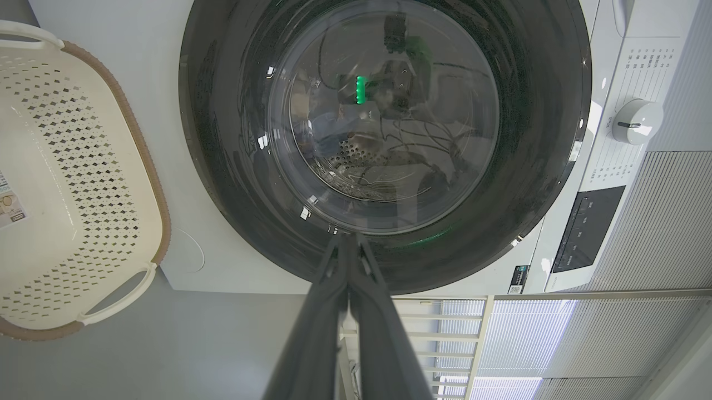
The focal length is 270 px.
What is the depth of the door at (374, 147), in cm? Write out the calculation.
Physical size ≈ 44.5 cm
Edge pixels: (189, 147), (571, 147)
Apparent size = 571 - 189 = 382 px
Distance from the camera = focal length * physical size / apparent size = 270 * 44.5 / 382 = 31.5 cm
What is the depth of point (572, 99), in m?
0.270
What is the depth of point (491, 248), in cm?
35.8
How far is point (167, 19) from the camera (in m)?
0.302
